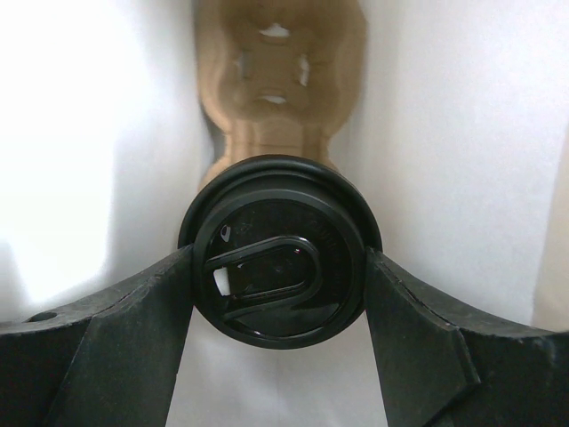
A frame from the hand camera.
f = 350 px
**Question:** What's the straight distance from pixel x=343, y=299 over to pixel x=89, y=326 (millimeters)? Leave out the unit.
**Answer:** 97

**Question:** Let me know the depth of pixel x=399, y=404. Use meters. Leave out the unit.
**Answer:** 0.097

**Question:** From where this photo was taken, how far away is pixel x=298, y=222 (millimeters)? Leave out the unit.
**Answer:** 132

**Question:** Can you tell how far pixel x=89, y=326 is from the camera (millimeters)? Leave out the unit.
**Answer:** 71

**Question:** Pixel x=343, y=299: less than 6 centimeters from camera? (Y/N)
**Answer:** N

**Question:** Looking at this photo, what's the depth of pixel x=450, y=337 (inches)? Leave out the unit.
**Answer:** 2.6

